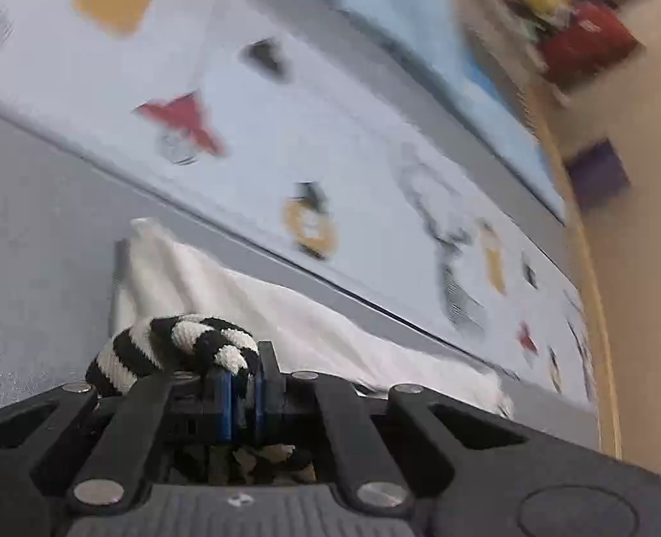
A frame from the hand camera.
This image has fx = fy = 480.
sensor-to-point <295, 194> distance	428 mm.
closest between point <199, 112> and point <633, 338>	Point <199, 112>.
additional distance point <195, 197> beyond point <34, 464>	279 mm.
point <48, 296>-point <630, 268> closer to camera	Point <48, 296>.
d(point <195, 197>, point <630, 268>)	1496 mm.
